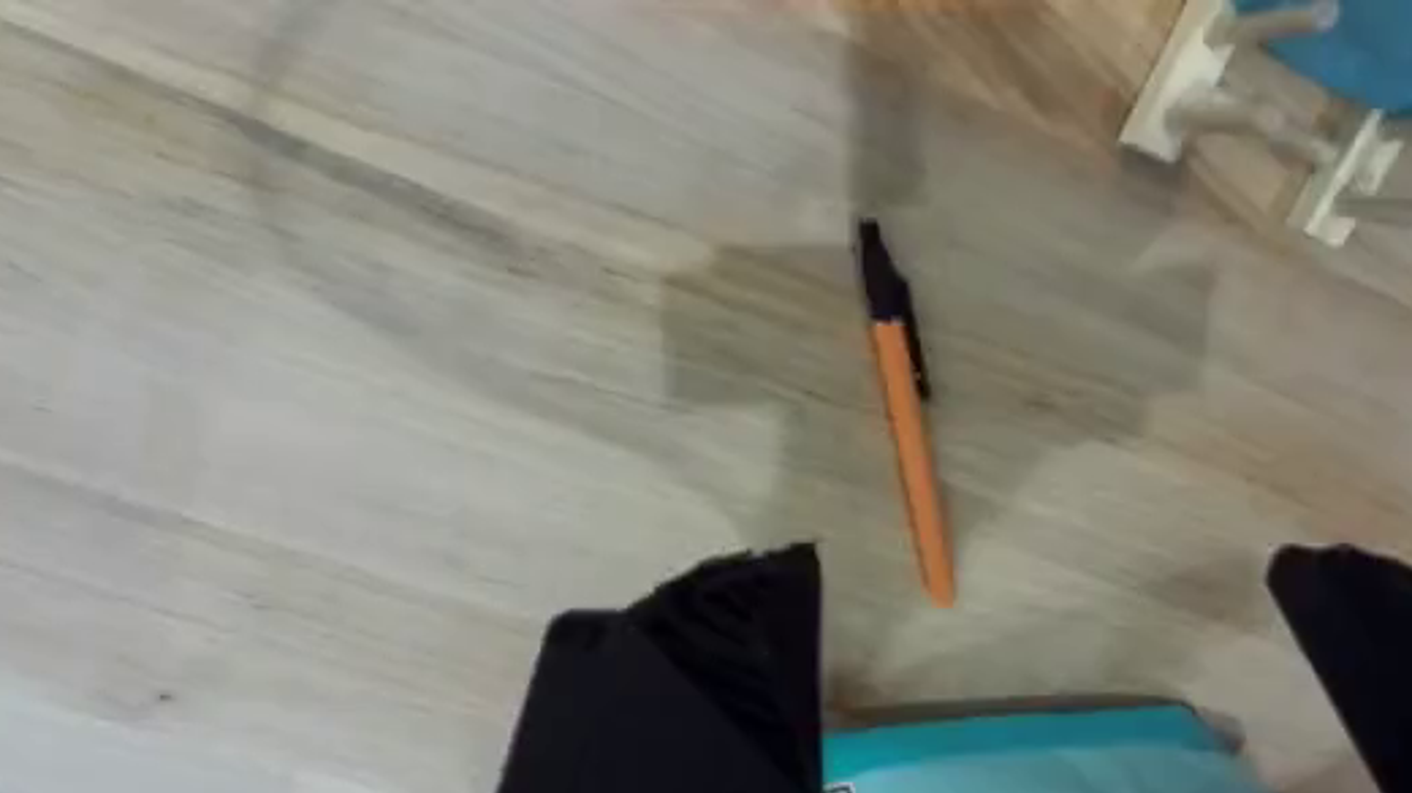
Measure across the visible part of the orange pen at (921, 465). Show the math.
Actual size ≈ 14.4 cm
Endpoints: (872, 222), (949, 605)
Size in the image = sqrt((949 - 872)^2 + (605 - 222)^2) = 391 px
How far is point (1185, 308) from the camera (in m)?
0.346
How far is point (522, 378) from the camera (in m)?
0.332
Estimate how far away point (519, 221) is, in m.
0.314
